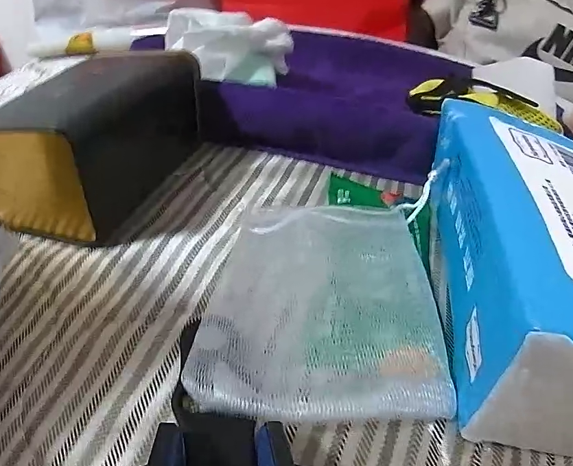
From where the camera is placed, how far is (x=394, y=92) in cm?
34.7

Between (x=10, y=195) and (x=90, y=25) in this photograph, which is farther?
(x=90, y=25)

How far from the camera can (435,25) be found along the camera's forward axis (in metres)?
0.45

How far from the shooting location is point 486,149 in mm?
155

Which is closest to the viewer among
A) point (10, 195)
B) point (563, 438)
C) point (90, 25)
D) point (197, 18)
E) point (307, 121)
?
point (563, 438)

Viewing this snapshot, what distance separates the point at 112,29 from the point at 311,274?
0.46 meters

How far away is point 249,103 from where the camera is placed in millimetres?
243

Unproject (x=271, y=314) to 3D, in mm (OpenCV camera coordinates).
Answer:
(-5, 29, 147)

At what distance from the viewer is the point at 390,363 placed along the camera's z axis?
0.13 metres

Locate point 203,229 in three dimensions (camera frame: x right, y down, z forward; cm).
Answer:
(-3.8, -0.2, 19.4)

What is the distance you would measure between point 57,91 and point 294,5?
0.37 m

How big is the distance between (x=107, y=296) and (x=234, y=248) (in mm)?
58

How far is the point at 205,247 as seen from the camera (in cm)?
18.4

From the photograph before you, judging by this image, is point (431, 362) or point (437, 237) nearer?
point (431, 362)

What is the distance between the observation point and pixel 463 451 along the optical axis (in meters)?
0.12

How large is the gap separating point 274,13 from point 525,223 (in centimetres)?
45.2

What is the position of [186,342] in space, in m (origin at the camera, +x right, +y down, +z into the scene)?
(-0.035, 0.038, 0.142)

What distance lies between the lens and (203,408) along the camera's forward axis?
122 millimetres

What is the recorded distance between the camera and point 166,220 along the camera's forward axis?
199 millimetres

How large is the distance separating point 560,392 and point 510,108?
0.17 m

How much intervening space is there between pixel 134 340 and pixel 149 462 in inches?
2.52

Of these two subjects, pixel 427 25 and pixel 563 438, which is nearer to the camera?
pixel 563 438

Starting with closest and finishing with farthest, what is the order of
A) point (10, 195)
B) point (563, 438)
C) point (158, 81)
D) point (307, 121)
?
point (563, 438) < point (10, 195) < point (158, 81) < point (307, 121)
